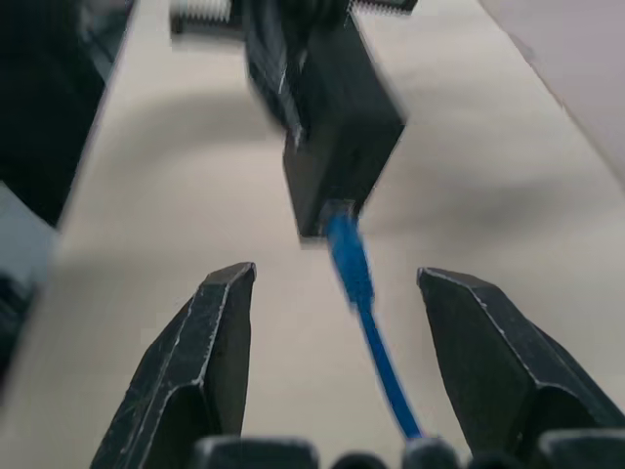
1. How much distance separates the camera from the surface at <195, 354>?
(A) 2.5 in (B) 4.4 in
A
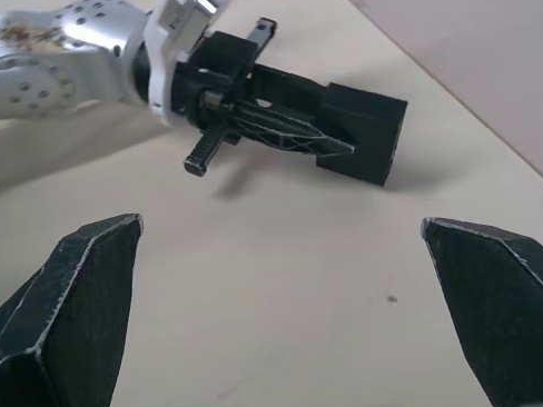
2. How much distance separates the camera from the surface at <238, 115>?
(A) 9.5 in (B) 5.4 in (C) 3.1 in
A
